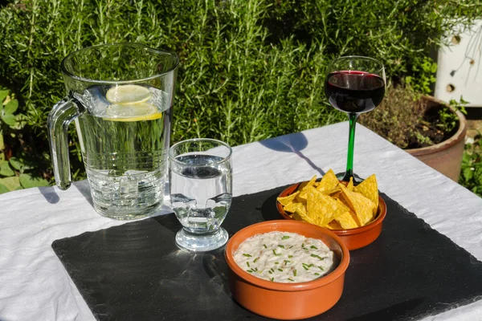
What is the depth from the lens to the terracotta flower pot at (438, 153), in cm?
208.8
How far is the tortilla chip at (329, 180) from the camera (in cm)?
128.0
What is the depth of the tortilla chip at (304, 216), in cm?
122.4
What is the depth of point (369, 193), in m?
1.261
